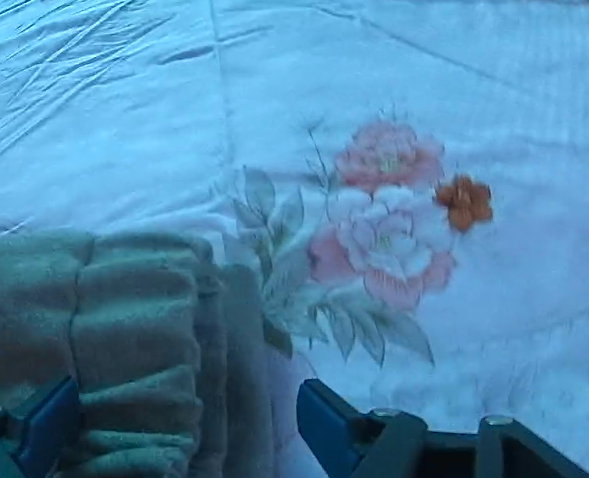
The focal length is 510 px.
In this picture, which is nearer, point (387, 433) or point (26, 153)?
point (387, 433)

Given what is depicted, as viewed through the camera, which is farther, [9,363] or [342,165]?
[342,165]

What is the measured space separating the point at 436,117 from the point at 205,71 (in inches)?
6.78

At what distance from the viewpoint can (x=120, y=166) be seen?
0.306 metres

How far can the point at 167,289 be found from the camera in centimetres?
14.0

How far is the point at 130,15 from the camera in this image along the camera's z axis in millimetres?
467

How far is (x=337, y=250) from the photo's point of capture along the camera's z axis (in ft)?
0.769

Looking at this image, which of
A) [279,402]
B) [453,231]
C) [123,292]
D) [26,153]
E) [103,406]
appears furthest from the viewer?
[26,153]

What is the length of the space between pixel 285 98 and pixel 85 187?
13.6 centimetres

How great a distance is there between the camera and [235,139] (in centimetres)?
29.9

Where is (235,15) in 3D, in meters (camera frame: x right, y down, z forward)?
(-0.044, -0.192, 0.414)

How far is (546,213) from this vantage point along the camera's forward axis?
226 millimetres

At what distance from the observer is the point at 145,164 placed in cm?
30.1

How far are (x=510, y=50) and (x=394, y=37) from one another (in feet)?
0.276

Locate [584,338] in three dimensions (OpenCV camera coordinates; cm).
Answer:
(12.1, 3.8, 18.5)

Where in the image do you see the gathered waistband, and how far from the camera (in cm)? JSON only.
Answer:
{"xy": [133, 323], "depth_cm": 13.2}

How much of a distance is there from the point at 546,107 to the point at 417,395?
0.635 ft

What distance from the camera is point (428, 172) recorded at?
254 mm
